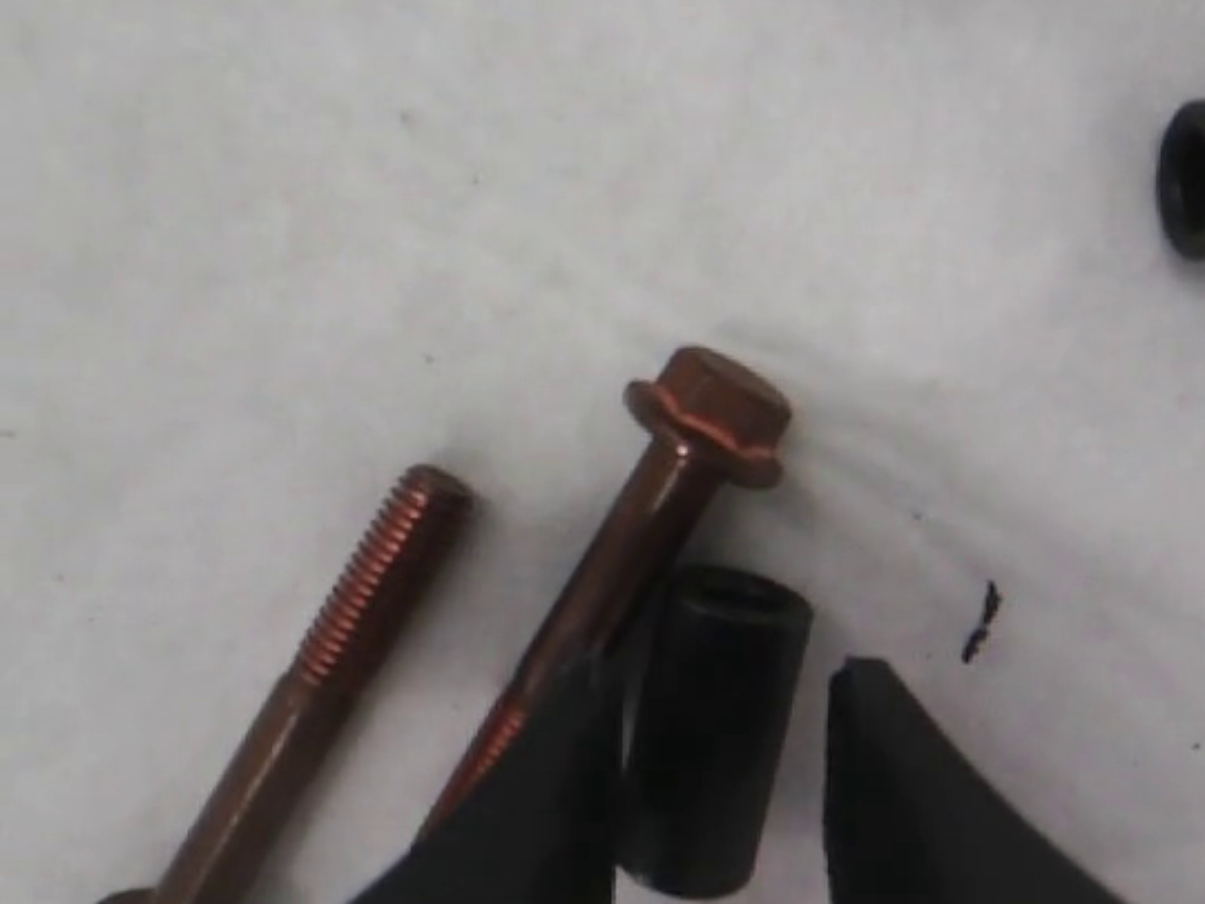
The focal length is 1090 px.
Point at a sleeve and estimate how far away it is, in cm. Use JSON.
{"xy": [710, 739], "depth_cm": 12.1}
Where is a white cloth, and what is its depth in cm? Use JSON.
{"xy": [447, 161], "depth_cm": 12.6}
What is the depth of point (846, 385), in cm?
13.1
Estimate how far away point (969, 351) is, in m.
0.132
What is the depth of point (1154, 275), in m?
0.131
